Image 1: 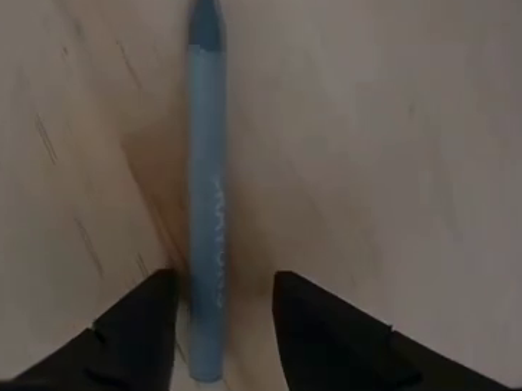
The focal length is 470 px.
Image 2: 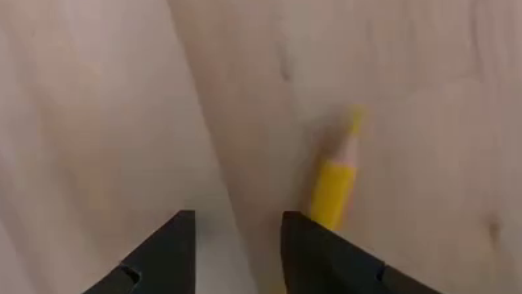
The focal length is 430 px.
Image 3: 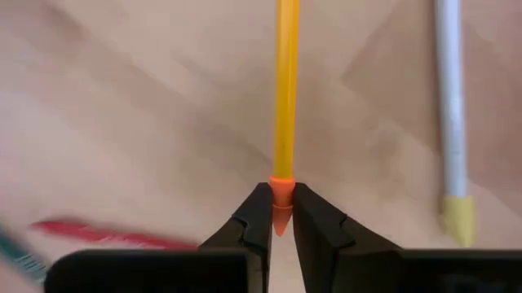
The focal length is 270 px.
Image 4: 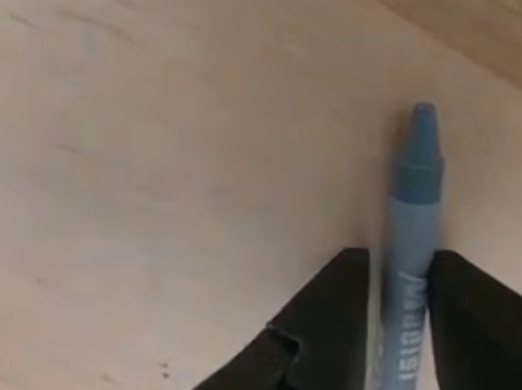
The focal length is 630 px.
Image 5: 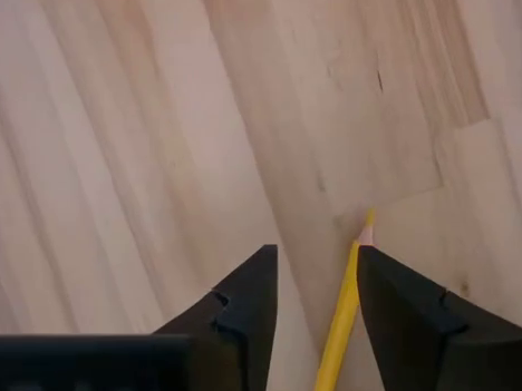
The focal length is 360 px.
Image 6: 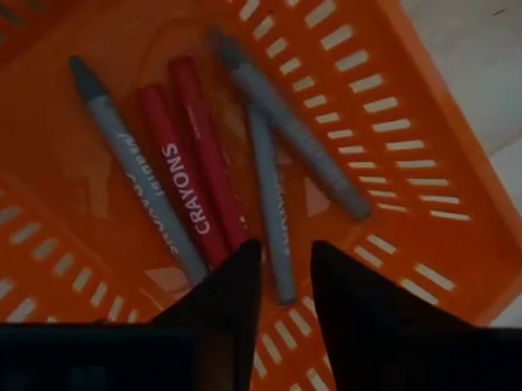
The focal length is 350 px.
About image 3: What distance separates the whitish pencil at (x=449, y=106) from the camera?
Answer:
10.8 centimeters
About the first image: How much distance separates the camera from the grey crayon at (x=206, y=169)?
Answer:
10.4 centimeters
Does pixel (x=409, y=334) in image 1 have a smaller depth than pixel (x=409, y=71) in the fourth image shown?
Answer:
no
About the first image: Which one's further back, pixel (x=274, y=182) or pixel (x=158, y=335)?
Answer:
pixel (x=274, y=182)
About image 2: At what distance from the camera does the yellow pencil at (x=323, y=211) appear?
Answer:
11.0 centimeters
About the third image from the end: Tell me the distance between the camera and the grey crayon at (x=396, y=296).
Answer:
9.2 centimeters
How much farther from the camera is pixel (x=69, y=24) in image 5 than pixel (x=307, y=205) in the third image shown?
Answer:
6.3 centimeters
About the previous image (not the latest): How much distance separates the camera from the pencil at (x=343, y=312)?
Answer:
14.3 centimeters
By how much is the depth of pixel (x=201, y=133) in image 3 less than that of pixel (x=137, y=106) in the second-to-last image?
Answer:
2.6 centimeters
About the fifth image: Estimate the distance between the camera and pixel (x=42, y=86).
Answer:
15.0 centimeters
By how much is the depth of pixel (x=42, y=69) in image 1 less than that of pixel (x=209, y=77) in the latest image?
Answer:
2.2 centimeters
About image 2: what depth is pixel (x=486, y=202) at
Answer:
12.2 centimeters
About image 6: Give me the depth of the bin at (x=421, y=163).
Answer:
9.8 centimeters
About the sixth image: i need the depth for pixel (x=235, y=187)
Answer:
12.4 centimeters
